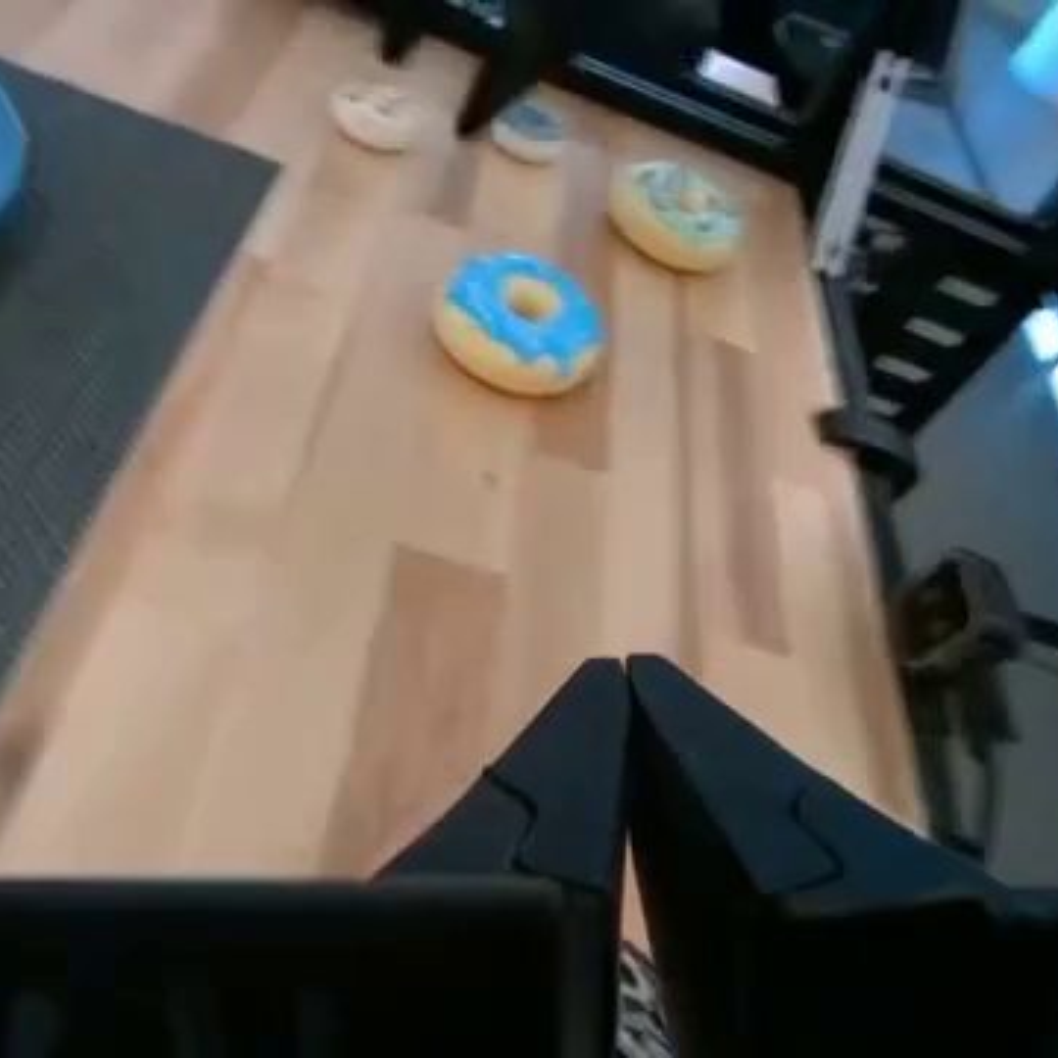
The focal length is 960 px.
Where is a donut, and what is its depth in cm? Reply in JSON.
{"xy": [515, 312], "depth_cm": 46.3}
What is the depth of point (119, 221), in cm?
42.8
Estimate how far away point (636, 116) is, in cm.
68.8
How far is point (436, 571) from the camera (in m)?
0.376
